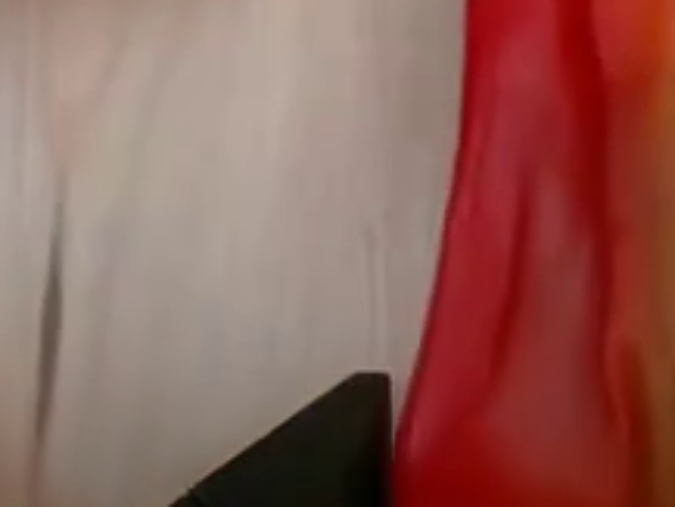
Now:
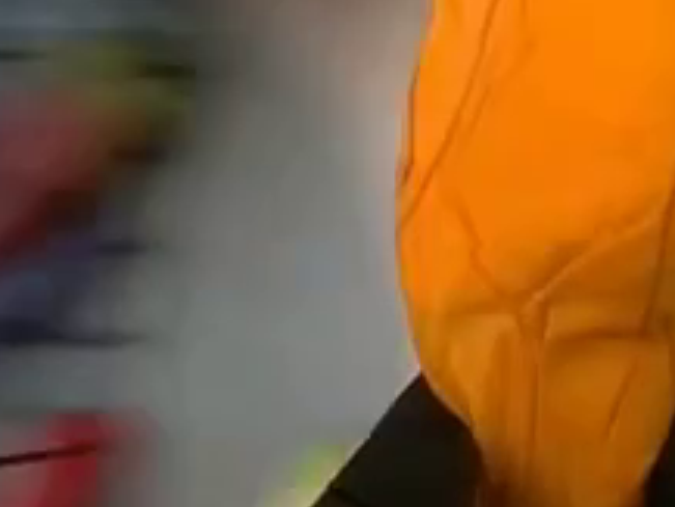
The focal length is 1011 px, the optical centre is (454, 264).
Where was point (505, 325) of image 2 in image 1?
moved
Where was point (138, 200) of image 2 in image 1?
out of view
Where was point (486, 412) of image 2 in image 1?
moved
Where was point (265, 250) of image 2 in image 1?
out of view
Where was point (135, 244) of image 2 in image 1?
out of view
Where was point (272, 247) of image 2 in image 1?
out of view
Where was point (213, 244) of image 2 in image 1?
out of view
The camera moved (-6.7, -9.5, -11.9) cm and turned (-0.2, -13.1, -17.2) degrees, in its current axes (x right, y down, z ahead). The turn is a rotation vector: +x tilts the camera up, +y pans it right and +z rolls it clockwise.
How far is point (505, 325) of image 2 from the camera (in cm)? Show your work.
Same point in image 1: it moved, so can't triangulate
Depth ~ 8.2 cm
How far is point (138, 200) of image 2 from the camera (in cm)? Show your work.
Same point in image 1: out of view, so can't triangulate
Depth ~ 33.6 cm
